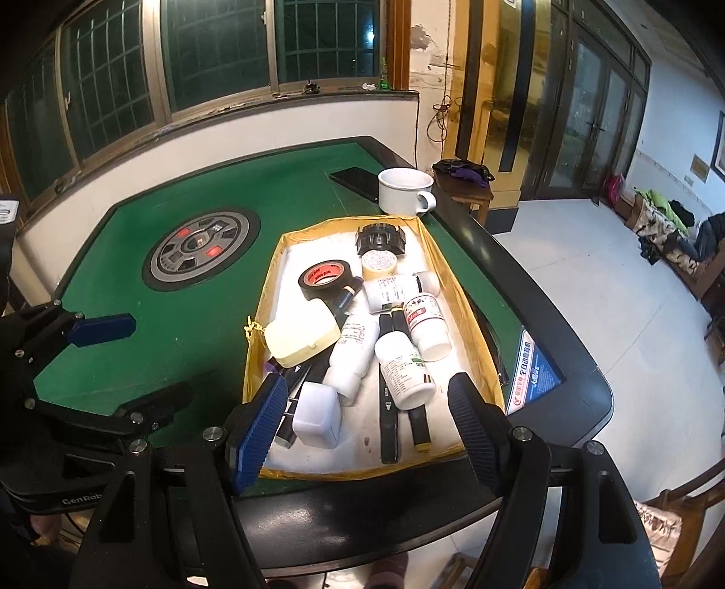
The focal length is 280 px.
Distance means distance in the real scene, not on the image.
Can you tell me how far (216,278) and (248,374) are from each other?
0.187m

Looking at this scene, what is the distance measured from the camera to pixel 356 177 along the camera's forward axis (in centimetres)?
51.1

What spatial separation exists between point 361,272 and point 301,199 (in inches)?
9.73

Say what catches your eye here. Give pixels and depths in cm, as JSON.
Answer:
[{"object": "white mug", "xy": [403, 190], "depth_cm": 36.8}, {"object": "black gear-like cap", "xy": [379, 236], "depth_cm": 30.0}, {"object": "yellow-rimmed tray", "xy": [268, 290], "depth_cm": 27.7}, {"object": "dark phone", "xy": [356, 181], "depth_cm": 49.4}, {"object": "round grey dial", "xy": [202, 249], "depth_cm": 37.4}]

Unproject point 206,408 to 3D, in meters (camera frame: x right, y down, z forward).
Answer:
(-0.143, 0.095, 0.215)

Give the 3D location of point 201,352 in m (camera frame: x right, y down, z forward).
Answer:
(-0.169, 0.049, 0.255)

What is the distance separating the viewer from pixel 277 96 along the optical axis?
3.501ft

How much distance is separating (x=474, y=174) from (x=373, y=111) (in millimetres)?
641

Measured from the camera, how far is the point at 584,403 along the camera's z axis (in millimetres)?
203

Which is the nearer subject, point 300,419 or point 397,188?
point 300,419

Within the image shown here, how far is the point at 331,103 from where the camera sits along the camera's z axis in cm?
113.6

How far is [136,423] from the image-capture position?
79mm

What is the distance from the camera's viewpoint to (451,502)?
165 mm

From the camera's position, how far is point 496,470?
62 millimetres

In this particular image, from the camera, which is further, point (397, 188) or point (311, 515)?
point (397, 188)

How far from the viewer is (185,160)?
3.414 ft

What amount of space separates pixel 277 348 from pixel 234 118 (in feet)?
4.394

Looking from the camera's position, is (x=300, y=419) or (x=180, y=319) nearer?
(x=300, y=419)
